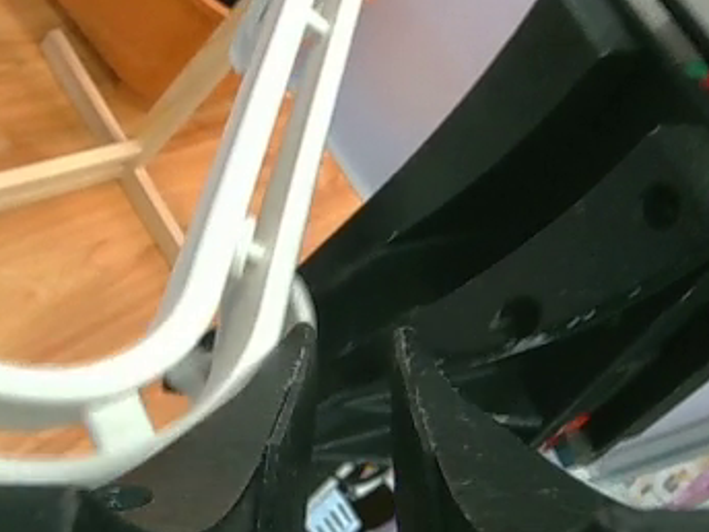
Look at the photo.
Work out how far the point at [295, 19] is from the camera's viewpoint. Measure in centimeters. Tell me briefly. The distance from the camera to the point at [295, 19] is 16.8 centimeters.
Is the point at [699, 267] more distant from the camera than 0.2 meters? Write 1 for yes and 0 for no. 0
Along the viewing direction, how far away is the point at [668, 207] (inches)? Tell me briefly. Relative to the camera, the point at [668, 207] sits at a depth of 5.0 inches.
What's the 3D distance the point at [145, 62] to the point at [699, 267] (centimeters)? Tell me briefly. As the crow flies, the point at [145, 62] to the point at [699, 267] is 63.1 centimeters.
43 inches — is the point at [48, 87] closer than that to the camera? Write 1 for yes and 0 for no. 1
